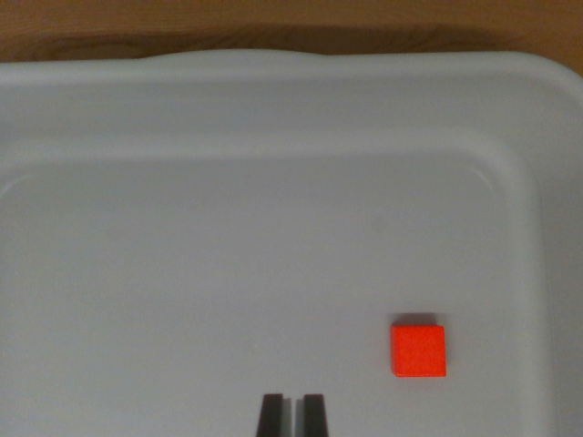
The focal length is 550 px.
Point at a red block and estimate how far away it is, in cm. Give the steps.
Position in the image: (417, 346)
Edge pixels: (392, 351), (444, 351)
Size in pixels = 444 - 392 = 52 px
True size ~ 4.7 cm
Depth = focal length * true size / size in pixels = 550 * 4.7 / 52 = 49.7 cm
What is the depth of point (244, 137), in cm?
52.1
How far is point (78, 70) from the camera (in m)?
0.412
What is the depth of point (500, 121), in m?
0.504
